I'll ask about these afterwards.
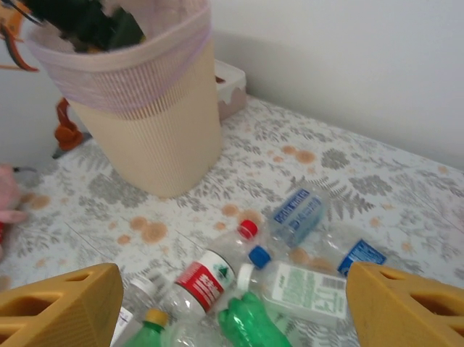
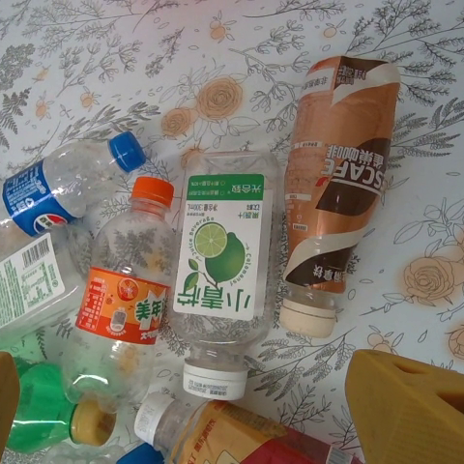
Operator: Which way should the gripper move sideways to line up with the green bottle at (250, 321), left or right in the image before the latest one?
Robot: right
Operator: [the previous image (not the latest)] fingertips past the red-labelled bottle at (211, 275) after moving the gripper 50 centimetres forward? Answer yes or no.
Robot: yes
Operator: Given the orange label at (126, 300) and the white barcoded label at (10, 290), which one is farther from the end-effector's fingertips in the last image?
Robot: white barcoded label
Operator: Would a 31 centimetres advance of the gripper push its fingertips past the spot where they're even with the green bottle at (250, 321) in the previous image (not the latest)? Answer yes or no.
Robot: yes
